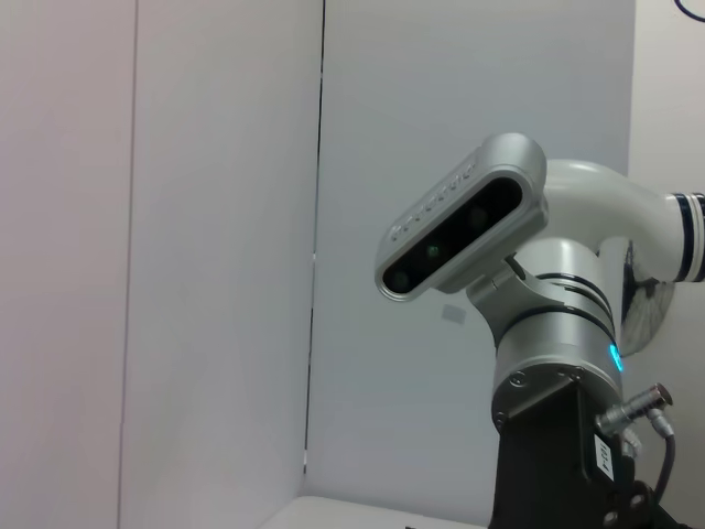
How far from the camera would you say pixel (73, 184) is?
Approx. 49.1 centimetres.
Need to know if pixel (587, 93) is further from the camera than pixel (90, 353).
Yep.
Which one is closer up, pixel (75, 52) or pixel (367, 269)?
Pixel (75, 52).
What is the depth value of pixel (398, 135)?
Approx. 89.1 centimetres.
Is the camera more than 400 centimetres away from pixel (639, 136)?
Nope.
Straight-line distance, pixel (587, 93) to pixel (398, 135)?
Approx. 23.7 centimetres.
